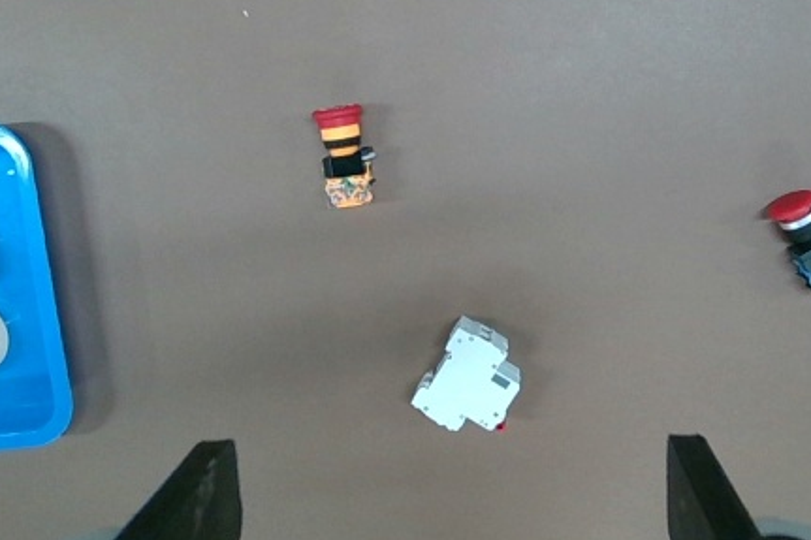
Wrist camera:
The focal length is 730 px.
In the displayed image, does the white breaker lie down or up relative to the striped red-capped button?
Down

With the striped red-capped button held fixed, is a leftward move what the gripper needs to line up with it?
Yep

